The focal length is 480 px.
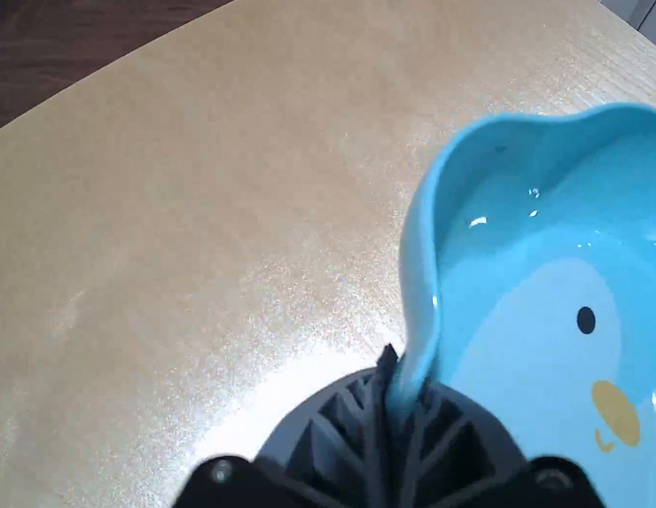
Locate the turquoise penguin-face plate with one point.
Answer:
(630,337)

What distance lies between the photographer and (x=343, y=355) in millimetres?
216

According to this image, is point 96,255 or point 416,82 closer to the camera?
point 96,255

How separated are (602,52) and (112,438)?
1.185 feet

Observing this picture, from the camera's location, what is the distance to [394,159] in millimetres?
257

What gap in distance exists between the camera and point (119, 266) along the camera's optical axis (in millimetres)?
238

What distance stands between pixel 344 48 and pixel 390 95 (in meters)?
0.046

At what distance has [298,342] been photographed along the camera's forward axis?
0.220 m

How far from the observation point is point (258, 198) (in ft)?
0.820

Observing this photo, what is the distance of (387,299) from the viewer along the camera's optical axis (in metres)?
0.226

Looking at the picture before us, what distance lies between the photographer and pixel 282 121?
269 mm

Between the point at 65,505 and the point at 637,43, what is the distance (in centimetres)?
42.7

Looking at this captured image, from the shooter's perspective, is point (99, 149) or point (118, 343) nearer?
point (118, 343)

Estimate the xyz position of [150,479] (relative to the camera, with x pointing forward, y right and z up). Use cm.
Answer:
(19.9, -7.5, -9.4)

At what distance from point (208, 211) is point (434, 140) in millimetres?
128

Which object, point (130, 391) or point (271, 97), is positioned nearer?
point (130, 391)

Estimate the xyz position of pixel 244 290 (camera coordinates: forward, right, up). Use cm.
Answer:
(23.1, -4.1, -1.7)

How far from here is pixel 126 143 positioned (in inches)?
10.50
